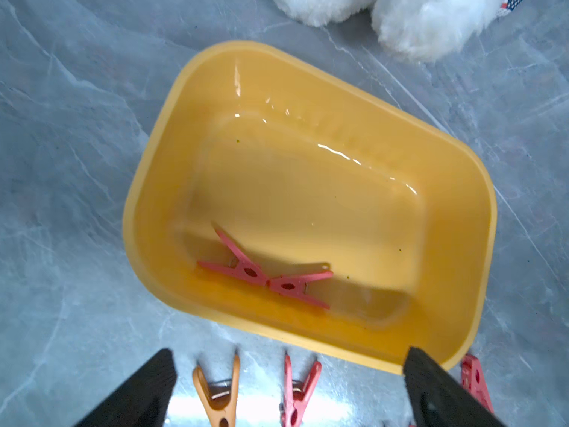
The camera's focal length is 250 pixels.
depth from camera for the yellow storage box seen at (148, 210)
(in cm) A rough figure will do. 16 centimetres.
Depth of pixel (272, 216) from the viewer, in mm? 220 millimetres.
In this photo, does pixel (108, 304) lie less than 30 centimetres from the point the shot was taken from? Yes.
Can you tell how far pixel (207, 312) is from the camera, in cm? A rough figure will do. 14 centimetres.
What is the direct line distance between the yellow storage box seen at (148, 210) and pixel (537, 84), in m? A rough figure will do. 0.46 metres.
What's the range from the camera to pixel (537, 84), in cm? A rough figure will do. 31 centimetres.
